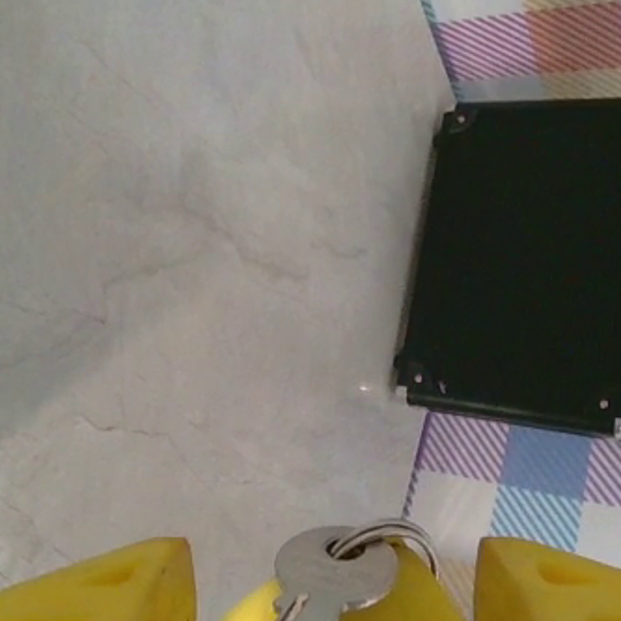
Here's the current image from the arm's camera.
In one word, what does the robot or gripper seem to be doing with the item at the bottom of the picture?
Holding

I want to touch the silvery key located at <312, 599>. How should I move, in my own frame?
0.1 in to the left, then 0.2 in down, then 0.0 in forward

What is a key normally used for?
It is used to open or close a lock.

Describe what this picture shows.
A silver key on a metal ring is between yellow gripper fingers, above a pale marble-patterned surface with a flat black object and a colorful checked cloth on the right.

